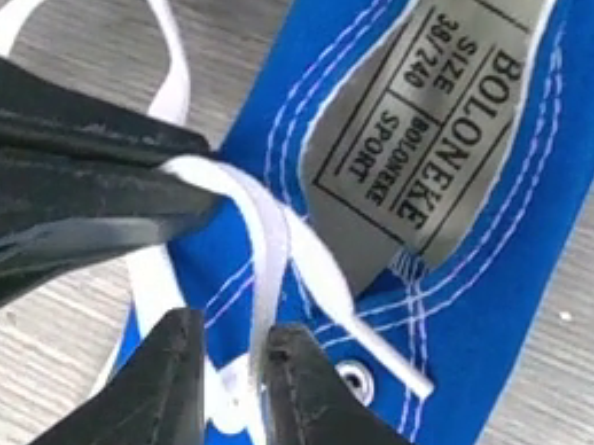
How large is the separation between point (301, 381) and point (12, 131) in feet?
0.18

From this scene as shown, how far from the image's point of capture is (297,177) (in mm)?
171

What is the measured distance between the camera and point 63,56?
0.775 feet

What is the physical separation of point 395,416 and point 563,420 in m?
0.06

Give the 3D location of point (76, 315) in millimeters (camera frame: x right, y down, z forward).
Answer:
(-57, 24, 252)

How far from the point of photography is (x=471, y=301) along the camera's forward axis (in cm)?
16.8

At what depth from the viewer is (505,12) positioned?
15.9cm

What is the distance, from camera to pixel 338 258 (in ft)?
0.57

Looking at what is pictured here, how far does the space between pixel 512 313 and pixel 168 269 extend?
6.4 centimetres

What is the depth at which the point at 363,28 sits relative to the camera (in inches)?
6.32

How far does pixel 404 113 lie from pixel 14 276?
0.234 feet

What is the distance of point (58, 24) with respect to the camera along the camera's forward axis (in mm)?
234

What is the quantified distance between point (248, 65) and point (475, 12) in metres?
0.07

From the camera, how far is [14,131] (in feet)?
0.45

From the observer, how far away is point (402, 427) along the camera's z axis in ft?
0.57

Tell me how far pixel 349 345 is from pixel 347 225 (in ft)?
0.07

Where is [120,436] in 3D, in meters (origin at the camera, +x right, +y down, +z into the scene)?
(-0.017, 0.020, 0.094)

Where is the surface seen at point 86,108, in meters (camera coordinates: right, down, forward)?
(-0.032, -0.017, 0.149)
